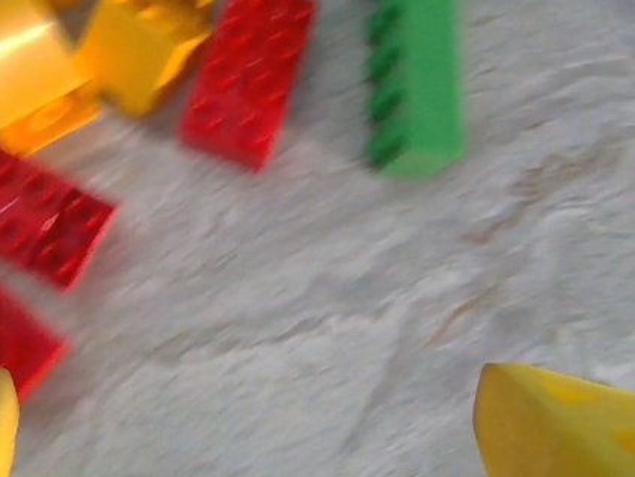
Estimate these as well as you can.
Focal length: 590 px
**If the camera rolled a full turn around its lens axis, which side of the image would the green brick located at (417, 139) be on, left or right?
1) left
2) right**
2) right

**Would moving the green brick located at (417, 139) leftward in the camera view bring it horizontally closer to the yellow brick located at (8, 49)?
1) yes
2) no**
1) yes

